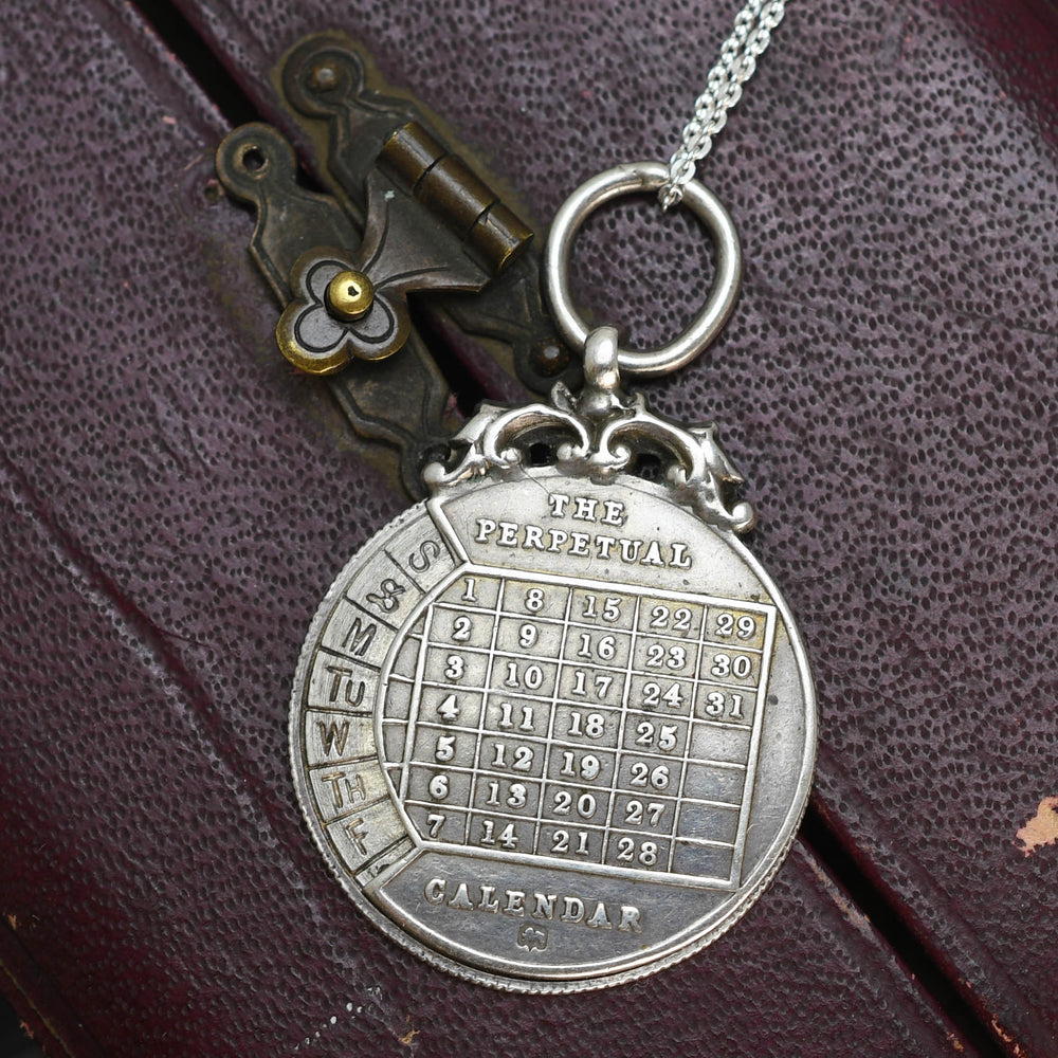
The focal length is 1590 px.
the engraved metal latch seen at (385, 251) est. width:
0.016 m
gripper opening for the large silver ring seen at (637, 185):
0.012 m
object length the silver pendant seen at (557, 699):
0.048 m
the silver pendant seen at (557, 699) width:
0.030 m
